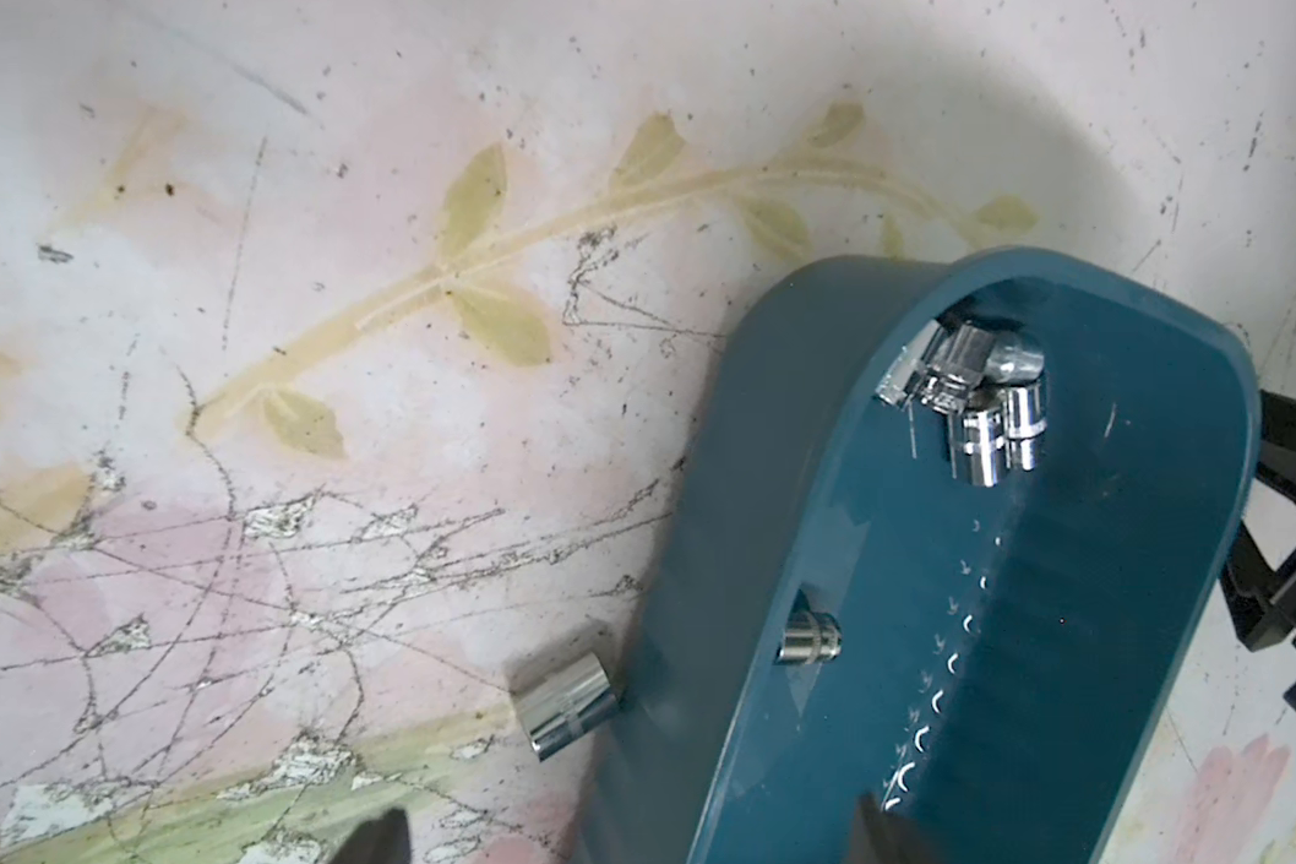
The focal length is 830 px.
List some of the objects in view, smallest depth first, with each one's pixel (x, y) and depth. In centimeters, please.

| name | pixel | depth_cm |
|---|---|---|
| silver metal socket | [578, 696] | 22.1 |
| silver metal socket | [953, 369] | 24.3 |
| silver metal socket | [1011, 360] | 25.6 |
| silver metal socket | [1019, 407] | 26.3 |
| silver metal socket | [978, 456] | 26.4 |
| silver metal socket | [809, 636] | 26.6 |

